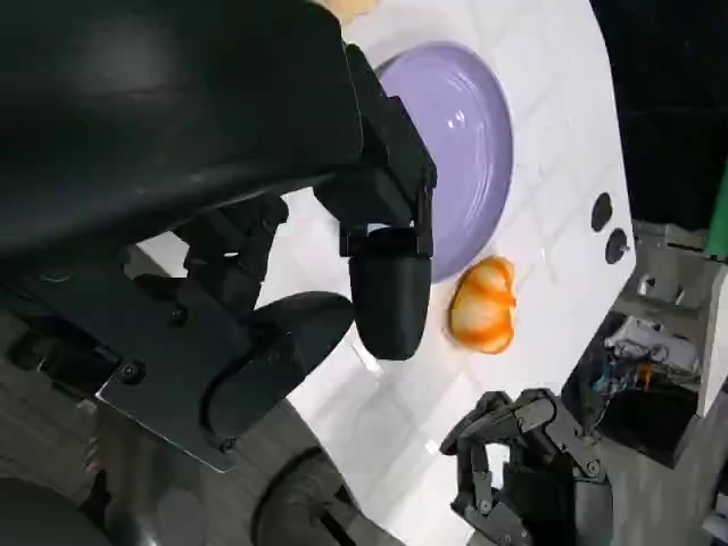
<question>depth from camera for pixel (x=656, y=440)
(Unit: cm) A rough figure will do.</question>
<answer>223</answer>
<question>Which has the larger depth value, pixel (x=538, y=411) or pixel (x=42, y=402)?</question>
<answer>pixel (x=42, y=402)</answer>
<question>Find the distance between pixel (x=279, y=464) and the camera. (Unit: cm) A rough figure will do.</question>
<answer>135</answer>
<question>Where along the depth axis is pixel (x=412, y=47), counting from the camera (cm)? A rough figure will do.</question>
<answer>36</answer>
